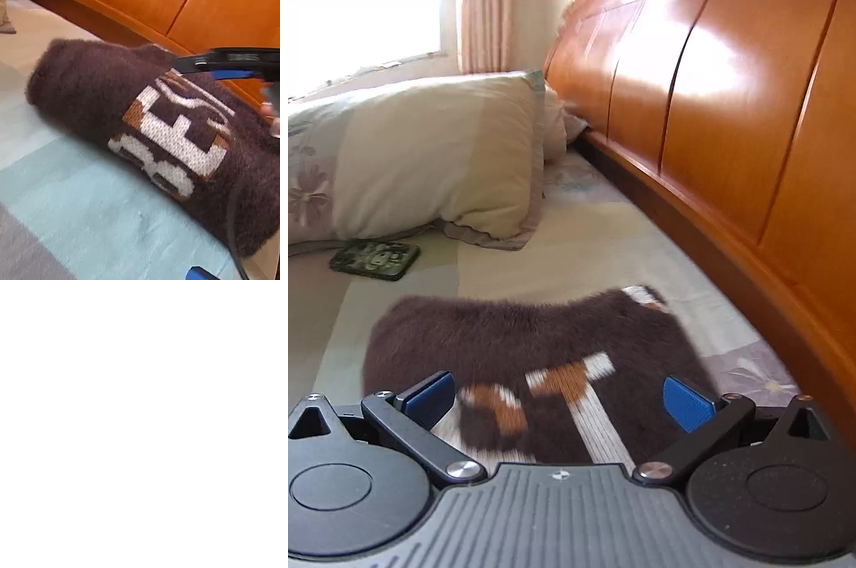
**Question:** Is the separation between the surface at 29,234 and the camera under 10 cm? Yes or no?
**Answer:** no

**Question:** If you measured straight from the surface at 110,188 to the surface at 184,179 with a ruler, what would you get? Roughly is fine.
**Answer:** ~7 cm

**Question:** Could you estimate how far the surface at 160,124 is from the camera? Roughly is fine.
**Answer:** Its depth is about 29 cm.

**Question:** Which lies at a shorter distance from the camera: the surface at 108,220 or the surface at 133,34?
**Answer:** the surface at 108,220

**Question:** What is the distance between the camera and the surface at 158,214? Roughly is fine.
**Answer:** It's 29 cm away.

